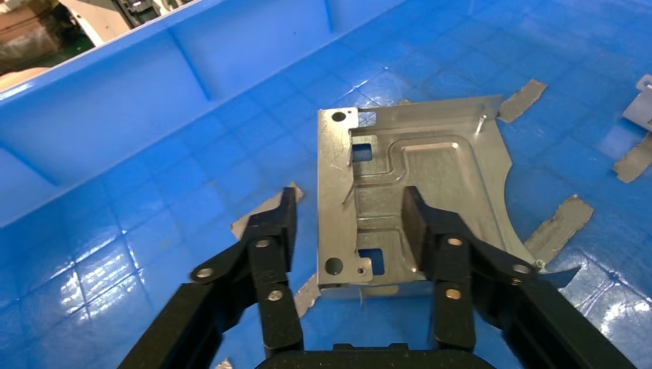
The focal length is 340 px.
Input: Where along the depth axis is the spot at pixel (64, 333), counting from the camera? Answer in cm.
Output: The depth is 22.9 centimeters.
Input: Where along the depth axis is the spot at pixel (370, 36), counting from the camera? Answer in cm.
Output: The depth is 37.6 centimeters.
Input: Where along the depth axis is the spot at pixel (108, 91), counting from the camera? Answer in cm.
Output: The depth is 27.6 centimeters.
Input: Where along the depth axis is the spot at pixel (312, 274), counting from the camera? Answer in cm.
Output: The depth is 22.5 centimeters.
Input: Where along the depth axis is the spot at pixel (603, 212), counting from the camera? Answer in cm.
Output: The depth is 22.1 centimeters.
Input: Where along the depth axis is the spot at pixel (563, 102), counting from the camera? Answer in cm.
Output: The depth is 28.2 centimeters.
